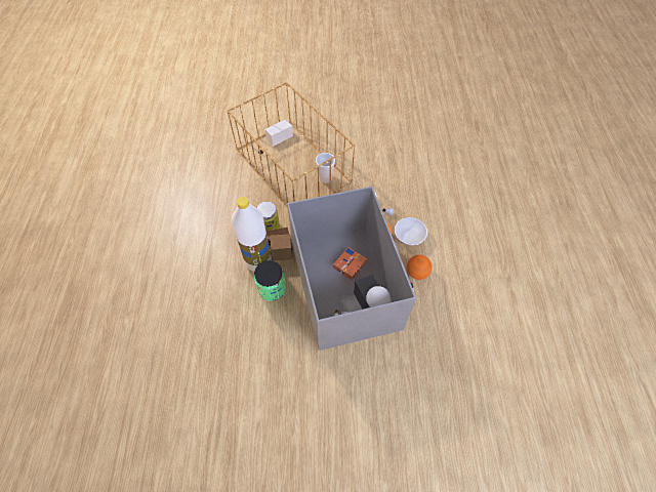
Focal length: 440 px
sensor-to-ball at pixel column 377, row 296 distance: 1.20 m
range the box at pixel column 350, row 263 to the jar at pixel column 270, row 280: 0.27 m
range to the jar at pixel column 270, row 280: 1.27 m
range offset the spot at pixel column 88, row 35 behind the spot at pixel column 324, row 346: 0.82 m
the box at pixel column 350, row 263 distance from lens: 1.39 m
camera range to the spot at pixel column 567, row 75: 1.93 m
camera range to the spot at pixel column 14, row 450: 1.13 m
